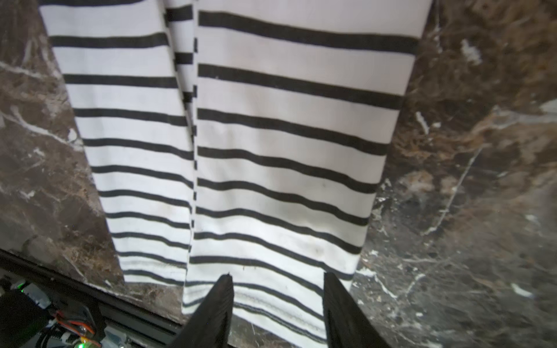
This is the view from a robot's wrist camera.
(1) How far are you from the striped cloth at pixel (292, 73)? Measure from the fingertips.
A: 58 mm
B: 35 mm
C: 95 mm
D: 21 mm
Solution: C: 95 mm
